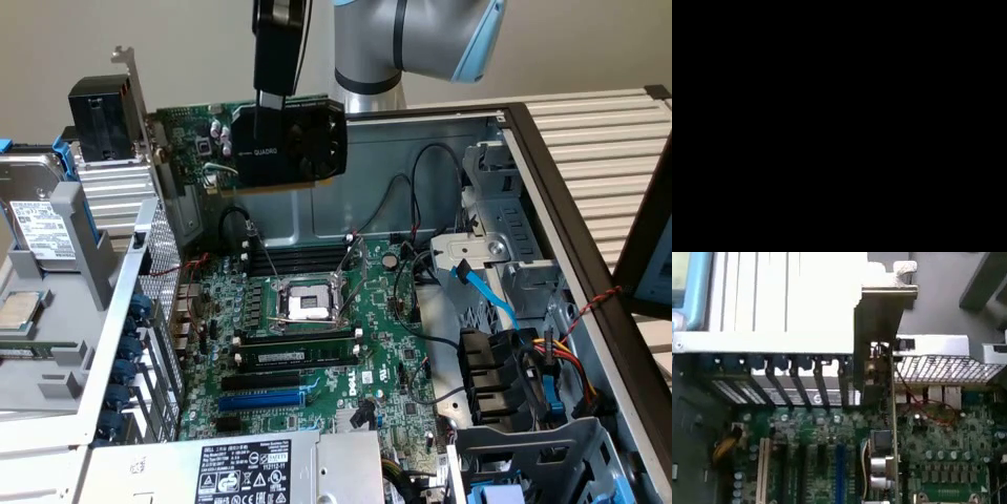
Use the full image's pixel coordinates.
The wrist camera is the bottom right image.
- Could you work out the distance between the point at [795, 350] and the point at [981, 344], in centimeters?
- 14.4 cm.
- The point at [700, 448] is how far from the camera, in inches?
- 13.5 in.
